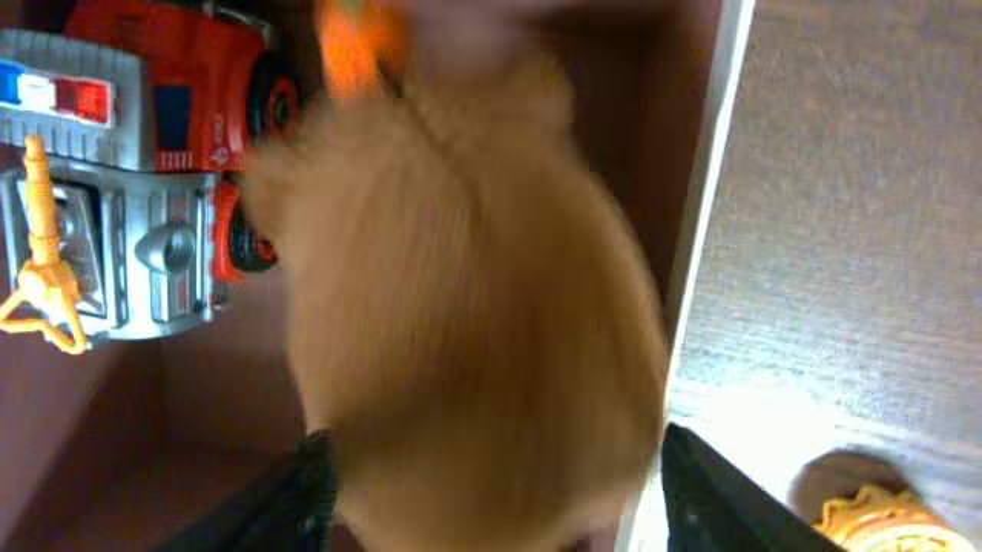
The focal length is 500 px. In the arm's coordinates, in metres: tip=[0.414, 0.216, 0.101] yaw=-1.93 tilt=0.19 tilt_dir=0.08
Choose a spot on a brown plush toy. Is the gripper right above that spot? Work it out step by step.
Brown plush toy: pixel (474, 292)
Going straight down, the gripper lands at: (485, 456)
Error right in the image ≈ -0.003 m
Error up in the image ≈ 0.029 m
Image right, in the arm's axes = (cos(yaw), sin(yaw)) = (cos(-1.93), sin(-1.93)) = (-0.352, -0.936)
Image up, in the arm's axes = (-sin(yaw), cos(yaw)) = (0.936, -0.352)
Move = error right × image right + error up × image up = -0.003 × (-0.352, -0.936) + 0.029 × (0.936, -0.352) = (0.028, -0.007) m
Target = tip + move = (0.414, 0.216) + (0.028, -0.007) = (0.442, 0.209) m
Distance to move = √(0.028² + (-0.007)²) = 0.029 m
Lined up (within 0.02 m)? 0.029 ≥ 0.02, so no
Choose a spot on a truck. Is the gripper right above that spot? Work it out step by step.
Truck: pixel (138, 183)
Going straight down, the gripper lands at: (485, 456)
Error right in the image ≈ -0.096 m
Error up in the image ≈ 0.047 m
Image right, in the arm's axes = (cos(yaw), sin(yaw)) = (cos(-1.93), sin(-1.93)) = (-0.352, -0.936)
Image up, in the arm's axes = (-sin(yaw), cos(yaw)) = (0.936, -0.352)
Move = error right × image right + error up × image up = -0.096 × (-0.352, -0.936) + 0.047 × (0.936, -0.352) = (0.078, 0.073) m
Target = tip + move = (0.414, 0.216) + (0.078, 0.073) = (0.492, 0.289) m
Distance to move = √(0.078² + 0.073²) = 0.107 m
Lined up (within 0.02 m)? 0.107 ≥ 0.02, so no
